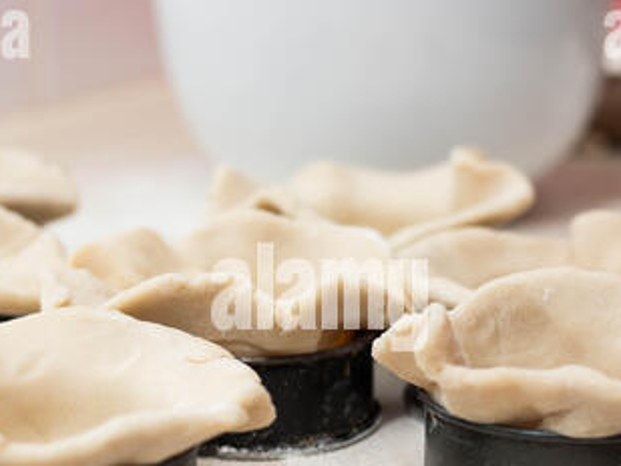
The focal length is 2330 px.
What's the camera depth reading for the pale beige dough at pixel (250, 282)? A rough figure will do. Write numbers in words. seventy centimetres
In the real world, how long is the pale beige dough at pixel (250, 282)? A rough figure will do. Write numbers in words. ten centimetres
